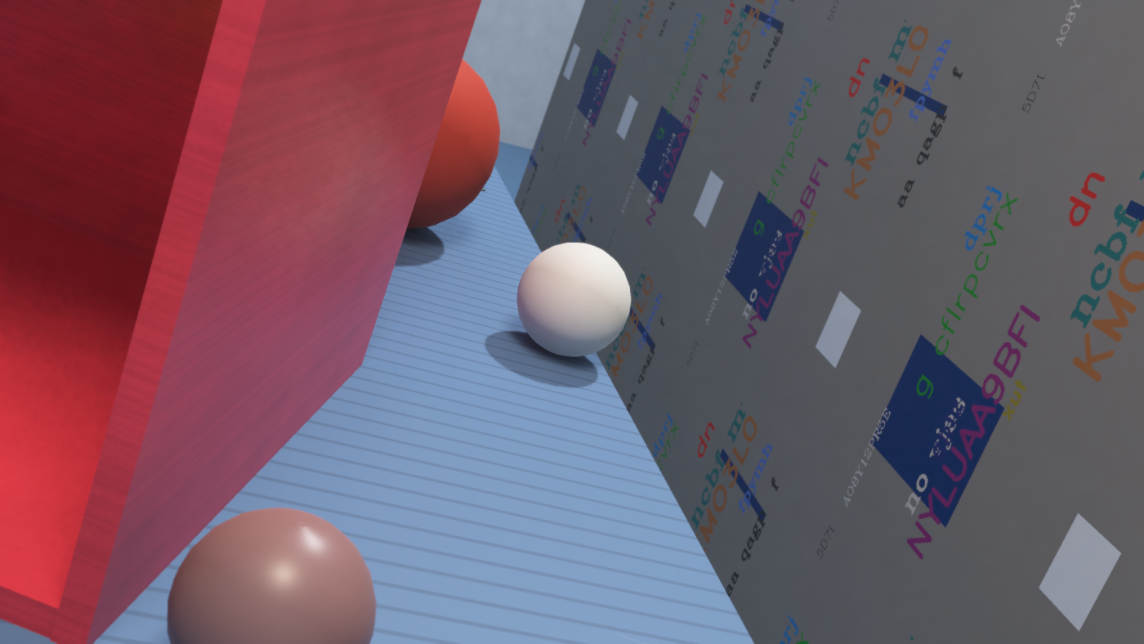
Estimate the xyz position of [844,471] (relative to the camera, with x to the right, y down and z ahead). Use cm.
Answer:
(17.6, 9.7, 86.9)

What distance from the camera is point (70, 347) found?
1.093ft

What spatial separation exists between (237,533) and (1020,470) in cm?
56.0

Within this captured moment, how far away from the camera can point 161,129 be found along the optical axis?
0.393 m

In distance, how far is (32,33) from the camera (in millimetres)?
390

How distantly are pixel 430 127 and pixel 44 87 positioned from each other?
0.392 feet

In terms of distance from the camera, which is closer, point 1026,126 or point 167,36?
point 167,36

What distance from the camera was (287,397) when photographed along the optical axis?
32.1 centimetres

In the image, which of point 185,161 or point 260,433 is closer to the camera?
point 185,161

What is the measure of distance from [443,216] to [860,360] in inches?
17.00

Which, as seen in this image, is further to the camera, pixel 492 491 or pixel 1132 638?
pixel 1132 638

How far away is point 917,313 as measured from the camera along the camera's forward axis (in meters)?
0.836

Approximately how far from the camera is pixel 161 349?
0.221 m

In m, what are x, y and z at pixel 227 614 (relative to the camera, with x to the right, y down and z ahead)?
(-0.056, 0.048, 0.221)

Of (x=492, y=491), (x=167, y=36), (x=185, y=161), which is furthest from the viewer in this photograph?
(x=167, y=36)

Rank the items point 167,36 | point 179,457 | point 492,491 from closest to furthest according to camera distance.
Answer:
point 179,457 → point 492,491 → point 167,36

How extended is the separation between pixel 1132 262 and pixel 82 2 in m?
0.506

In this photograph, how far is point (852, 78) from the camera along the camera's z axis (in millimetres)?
997

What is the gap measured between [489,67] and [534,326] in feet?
11.150

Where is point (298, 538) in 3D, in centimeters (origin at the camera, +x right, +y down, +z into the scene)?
(-4.6, 3.7, 22.9)

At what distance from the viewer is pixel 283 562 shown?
0.225m

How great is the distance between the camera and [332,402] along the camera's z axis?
372 millimetres

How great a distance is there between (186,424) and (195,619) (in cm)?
4.0
